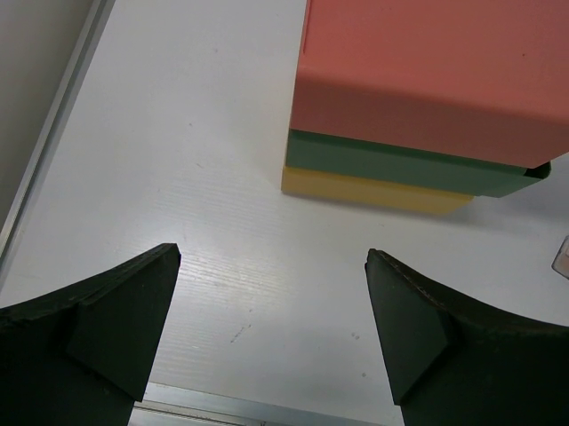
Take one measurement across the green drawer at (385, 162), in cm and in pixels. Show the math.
True span ≈ 21.4 cm
Edge pixels: (287, 150), (535, 182)
Span in pixels = √((535 − 287)² + (182 − 150)²) = 250 px
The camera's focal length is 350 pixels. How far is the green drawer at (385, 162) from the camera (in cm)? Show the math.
Depth = focal length × true span / span in pixels = 350 × 21.4 / 250 = 30.0 cm
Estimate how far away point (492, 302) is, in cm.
39.8
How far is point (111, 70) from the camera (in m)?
0.449
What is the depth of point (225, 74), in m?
0.457
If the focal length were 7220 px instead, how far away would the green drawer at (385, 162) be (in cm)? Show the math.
Depth = focal length × true span / span in pixels = 7220 × 21.4 / 250 = 618.0 cm
